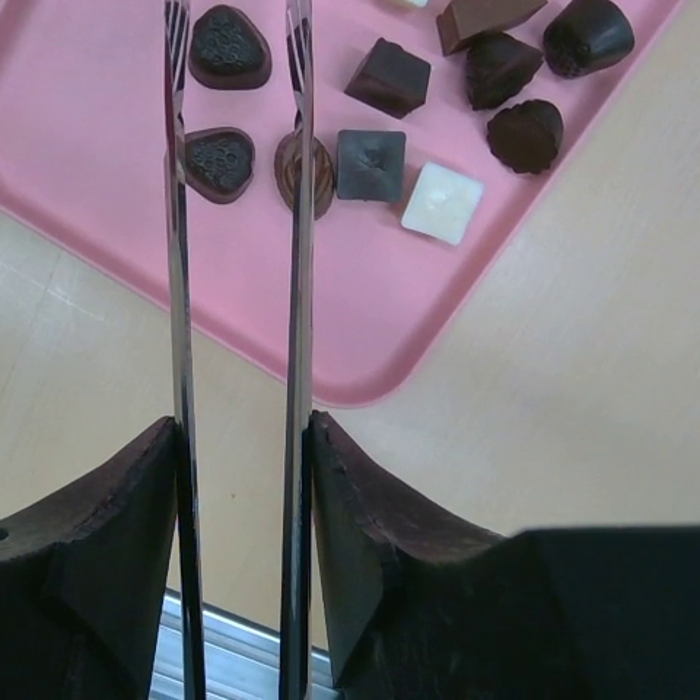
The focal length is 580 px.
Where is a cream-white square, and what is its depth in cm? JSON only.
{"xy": [445, 197], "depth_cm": 23.1}
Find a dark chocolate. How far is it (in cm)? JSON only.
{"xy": [228, 59], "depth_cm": 21.4}
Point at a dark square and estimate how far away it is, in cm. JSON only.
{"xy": [371, 156], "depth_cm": 22.5}
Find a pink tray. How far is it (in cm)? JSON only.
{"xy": [60, 137], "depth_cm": 23.5}
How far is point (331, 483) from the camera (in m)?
0.099
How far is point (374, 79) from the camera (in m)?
0.214
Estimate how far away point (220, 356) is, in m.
0.262
